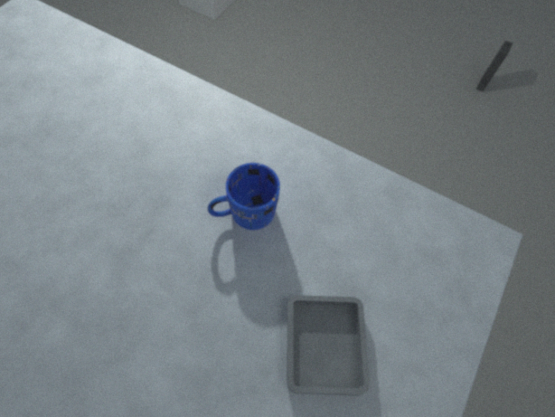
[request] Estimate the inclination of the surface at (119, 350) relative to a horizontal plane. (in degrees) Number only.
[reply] 0
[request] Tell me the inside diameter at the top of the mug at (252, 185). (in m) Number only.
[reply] 0.08
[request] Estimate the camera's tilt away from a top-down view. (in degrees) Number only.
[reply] 28
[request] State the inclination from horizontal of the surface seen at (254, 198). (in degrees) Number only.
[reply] 0
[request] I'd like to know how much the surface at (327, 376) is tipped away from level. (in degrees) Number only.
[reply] 0
